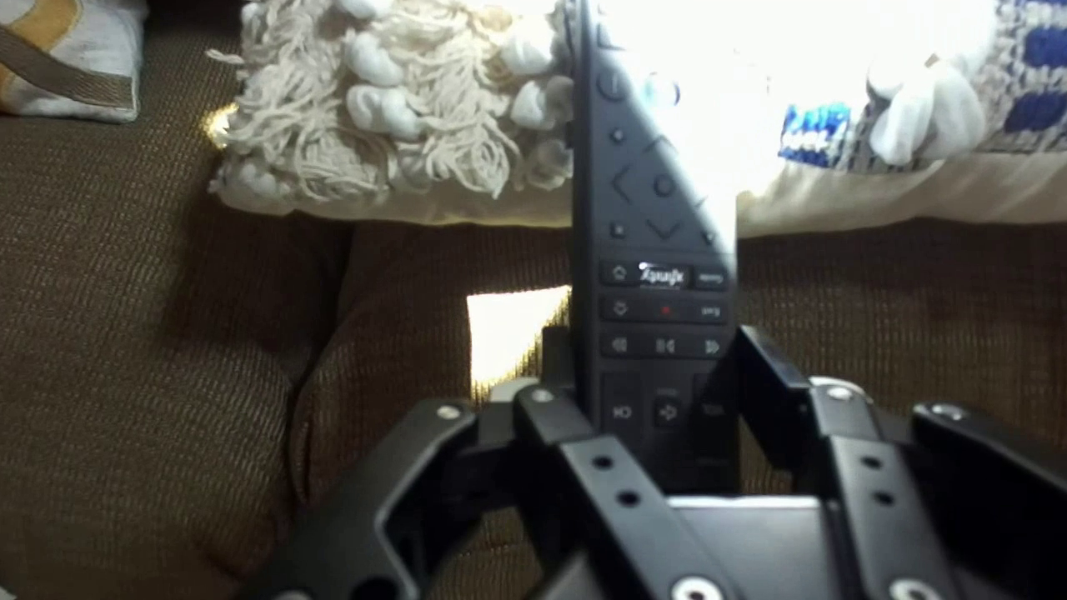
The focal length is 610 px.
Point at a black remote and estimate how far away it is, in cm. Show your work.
Pixel: (653, 261)
Opposite edges: (573, 247), (735, 245)
Apparent size = √((735 − 573)² + (247 − 245)²) = 162 px
Actual size ≈ 4.3 cm
Distance = focal length × actual size / apparent size = 610 × 4.3 / 162 = 16.2 cm
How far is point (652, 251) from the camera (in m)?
0.159
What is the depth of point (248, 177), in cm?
18.5
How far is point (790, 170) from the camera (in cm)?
21.6
